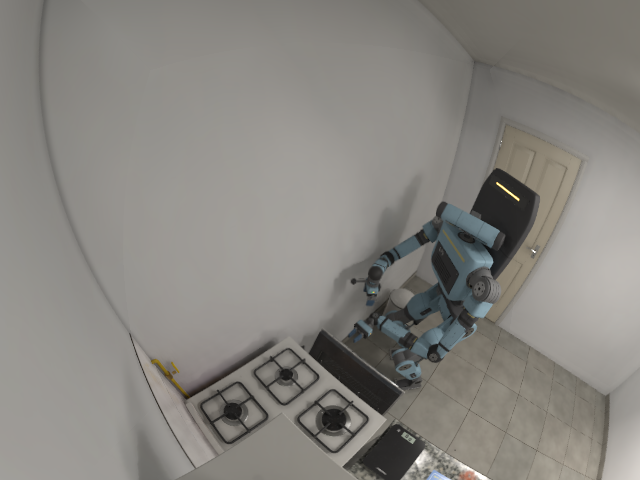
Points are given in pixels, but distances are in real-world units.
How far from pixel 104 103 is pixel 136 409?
0.587 meters

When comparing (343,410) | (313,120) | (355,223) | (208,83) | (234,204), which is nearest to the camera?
(208,83)

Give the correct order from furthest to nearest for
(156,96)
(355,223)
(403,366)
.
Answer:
(403,366) → (355,223) → (156,96)

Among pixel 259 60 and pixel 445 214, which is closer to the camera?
pixel 259 60

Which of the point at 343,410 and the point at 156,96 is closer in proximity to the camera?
the point at 156,96

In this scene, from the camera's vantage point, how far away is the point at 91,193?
0.378 m

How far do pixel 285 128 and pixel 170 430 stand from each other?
865 mm

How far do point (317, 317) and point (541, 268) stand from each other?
7.242 ft

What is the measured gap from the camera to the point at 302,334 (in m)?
1.424

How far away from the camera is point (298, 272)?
1.092 metres

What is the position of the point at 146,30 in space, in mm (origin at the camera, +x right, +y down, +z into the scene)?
(-354, -427, 294)

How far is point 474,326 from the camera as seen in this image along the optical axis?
1230mm

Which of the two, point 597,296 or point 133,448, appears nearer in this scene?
point 133,448

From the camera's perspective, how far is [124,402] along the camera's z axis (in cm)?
25.9

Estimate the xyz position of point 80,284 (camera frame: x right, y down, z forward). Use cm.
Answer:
(-46.4, 8.6, 32.3)

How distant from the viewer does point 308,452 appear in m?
0.198

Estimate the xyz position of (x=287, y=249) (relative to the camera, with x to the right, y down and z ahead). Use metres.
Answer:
(-0.126, 0.037, 0.965)

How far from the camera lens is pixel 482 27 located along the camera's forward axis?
805mm

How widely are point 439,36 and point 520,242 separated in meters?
1.238

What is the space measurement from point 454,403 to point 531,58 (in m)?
2.643

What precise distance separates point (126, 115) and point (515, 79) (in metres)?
2.574

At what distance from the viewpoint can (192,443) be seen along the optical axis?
459 mm

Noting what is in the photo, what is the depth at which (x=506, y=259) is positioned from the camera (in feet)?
3.087
